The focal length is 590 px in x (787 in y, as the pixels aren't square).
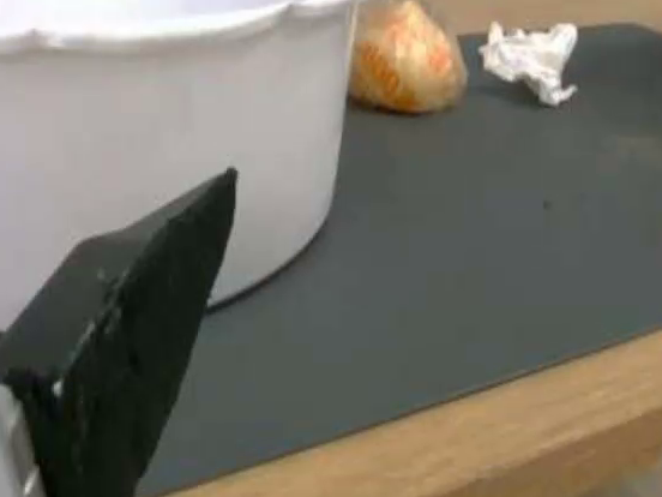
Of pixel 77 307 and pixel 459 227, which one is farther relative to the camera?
pixel 459 227

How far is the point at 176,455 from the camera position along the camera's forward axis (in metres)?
0.192

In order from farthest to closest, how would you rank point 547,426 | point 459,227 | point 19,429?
point 459,227 → point 547,426 → point 19,429

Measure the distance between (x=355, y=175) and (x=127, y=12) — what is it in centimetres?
15.2

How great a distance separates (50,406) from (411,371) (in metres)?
0.152

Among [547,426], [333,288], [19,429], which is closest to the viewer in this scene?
[19,429]

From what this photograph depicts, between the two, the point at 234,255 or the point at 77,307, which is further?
the point at 234,255

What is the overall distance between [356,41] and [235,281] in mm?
203

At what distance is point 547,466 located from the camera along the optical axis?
0.187 meters

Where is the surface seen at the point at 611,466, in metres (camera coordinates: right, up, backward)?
(0.099, -0.058, -0.197)

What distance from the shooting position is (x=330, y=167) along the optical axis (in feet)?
0.888

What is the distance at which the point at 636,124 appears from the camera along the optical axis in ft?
1.283

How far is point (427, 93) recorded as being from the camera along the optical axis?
0.393m

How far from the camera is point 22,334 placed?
8.5cm

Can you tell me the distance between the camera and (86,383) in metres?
0.082

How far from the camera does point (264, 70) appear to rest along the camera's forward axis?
20.3 centimetres

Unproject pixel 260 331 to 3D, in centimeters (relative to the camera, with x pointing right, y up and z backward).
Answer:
(-2.6, -2.4, -23.4)

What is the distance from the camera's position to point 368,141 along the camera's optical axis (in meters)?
0.373

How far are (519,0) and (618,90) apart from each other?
30.2cm

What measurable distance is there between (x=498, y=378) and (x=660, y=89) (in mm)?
347

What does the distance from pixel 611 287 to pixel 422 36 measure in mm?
203

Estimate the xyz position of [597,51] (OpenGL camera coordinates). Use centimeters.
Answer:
(26.3, 14.6, -53.6)

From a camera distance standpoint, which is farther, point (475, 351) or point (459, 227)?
point (459, 227)
